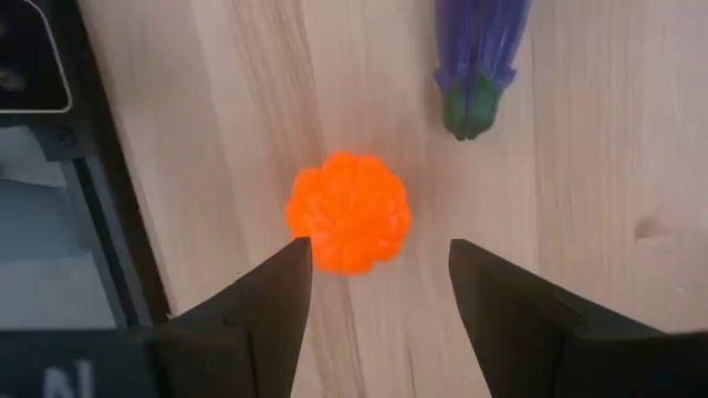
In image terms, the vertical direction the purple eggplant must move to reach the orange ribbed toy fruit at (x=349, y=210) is down.
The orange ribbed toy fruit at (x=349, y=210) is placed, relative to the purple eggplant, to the left in this shot.
